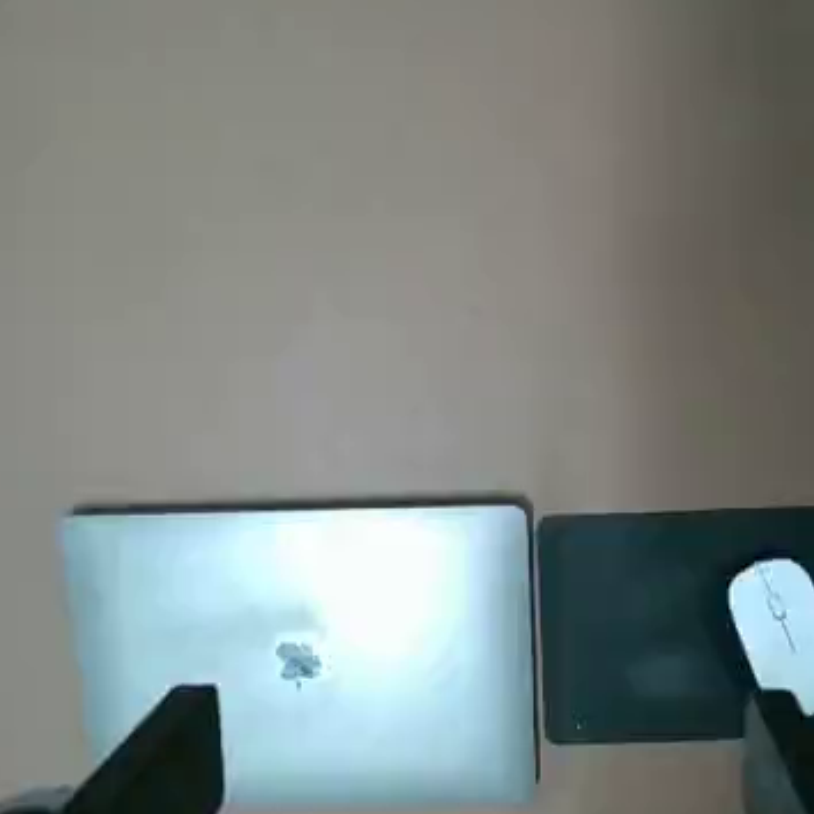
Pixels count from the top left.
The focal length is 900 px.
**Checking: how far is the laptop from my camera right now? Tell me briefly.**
About 59 centimeters.

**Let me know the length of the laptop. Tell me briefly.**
30 centimeters, roughly.

